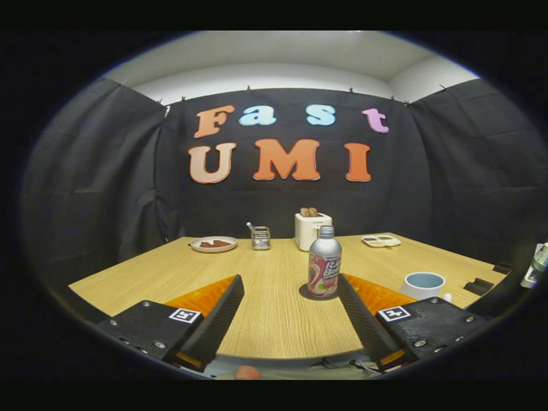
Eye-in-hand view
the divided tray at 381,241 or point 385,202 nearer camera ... divided tray at 381,241
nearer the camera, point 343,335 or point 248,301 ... point 343,335
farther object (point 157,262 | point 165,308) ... point 157,262
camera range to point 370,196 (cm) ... 82.6
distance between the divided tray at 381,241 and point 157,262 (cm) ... 87.3
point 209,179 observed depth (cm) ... 90.8
